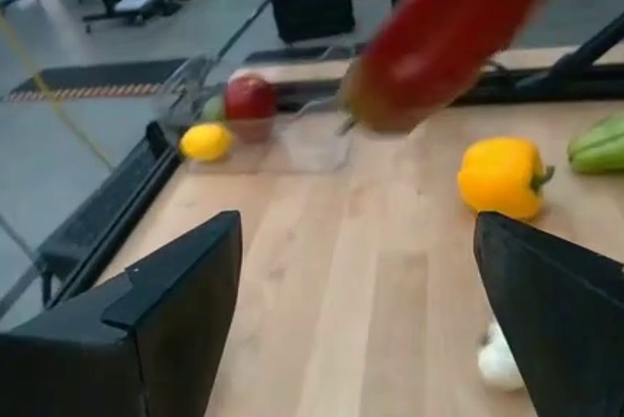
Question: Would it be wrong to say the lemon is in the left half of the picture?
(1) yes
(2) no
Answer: (2)

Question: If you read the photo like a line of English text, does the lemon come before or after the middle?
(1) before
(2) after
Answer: (1)

